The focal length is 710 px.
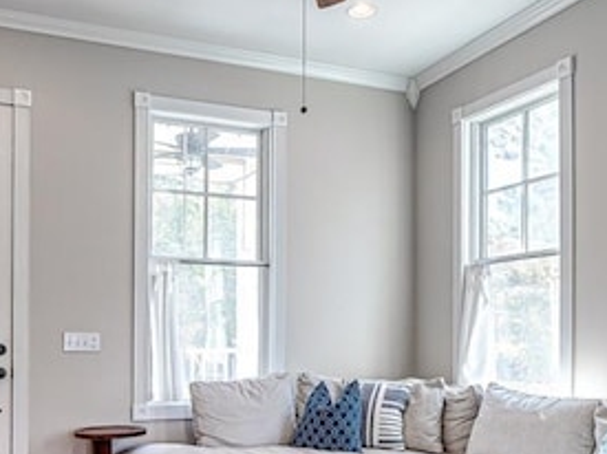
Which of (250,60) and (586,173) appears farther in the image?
(250,60)

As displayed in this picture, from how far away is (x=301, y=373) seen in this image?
463 centimetres

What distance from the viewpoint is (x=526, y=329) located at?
4.31m

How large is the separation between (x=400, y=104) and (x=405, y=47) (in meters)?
0.62

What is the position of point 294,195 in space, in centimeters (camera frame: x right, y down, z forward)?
(-7, -20, 497)

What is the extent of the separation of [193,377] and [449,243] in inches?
77.9

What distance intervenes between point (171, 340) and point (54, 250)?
0.90 metres

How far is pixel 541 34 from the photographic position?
14.2 feet

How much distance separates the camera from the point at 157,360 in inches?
172

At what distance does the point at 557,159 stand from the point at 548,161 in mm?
99

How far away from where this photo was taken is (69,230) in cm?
428

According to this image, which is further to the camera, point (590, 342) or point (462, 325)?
point (462, 325)

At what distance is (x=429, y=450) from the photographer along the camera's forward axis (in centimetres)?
409

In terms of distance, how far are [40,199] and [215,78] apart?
1410 mm

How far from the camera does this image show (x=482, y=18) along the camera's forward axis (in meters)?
4.51

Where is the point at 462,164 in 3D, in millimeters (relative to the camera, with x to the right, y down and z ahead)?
(1062, -396, 4918)

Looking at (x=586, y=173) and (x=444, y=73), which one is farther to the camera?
(x=444, y=73)

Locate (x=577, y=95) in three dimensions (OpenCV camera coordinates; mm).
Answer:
(1470, -682, 4023)

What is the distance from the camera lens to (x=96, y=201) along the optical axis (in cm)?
437

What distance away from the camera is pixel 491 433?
3.75 metres

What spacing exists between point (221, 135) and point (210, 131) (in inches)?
3.2
